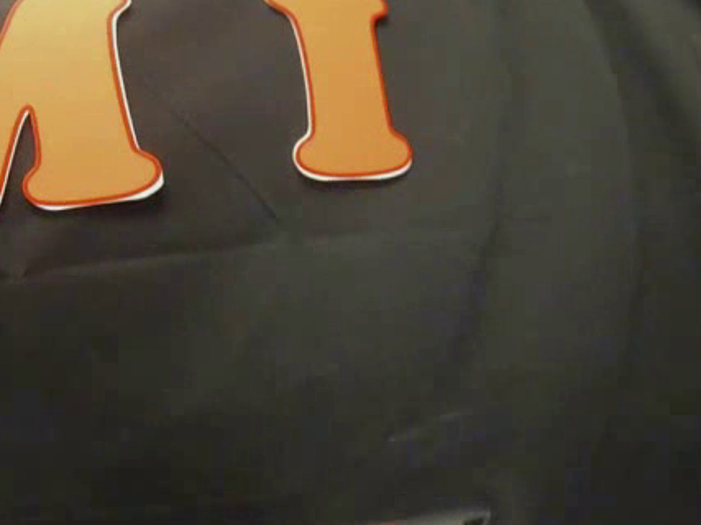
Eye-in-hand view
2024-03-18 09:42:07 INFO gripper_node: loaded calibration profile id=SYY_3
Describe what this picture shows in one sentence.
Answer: The lower parts of orange letter-like cutouts with red and white edging are seen against a dark, wrinkled sheet.
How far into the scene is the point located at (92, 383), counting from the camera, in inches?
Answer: Around 22.5 inches
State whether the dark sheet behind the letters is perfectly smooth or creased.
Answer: Creased
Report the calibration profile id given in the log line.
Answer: SYY_3
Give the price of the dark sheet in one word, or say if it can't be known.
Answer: Unknown
